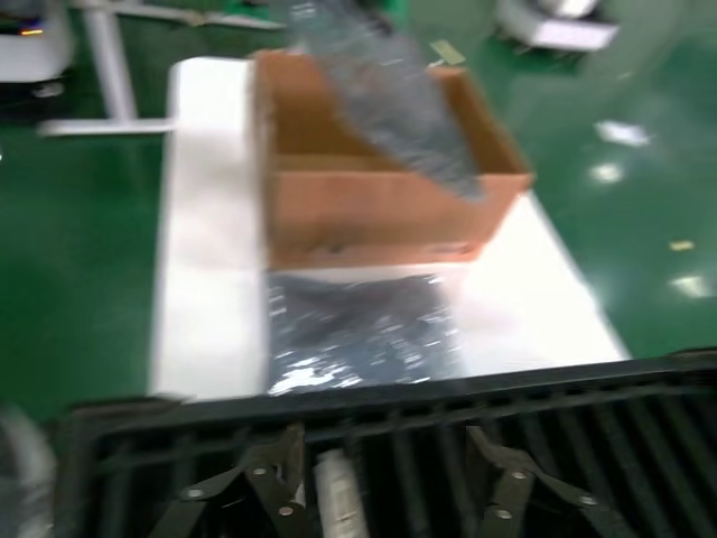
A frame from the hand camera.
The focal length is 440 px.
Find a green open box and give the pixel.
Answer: Can't see any green open box.
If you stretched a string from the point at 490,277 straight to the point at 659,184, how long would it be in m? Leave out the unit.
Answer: 2.22
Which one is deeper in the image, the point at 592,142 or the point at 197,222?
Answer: point at 592,142
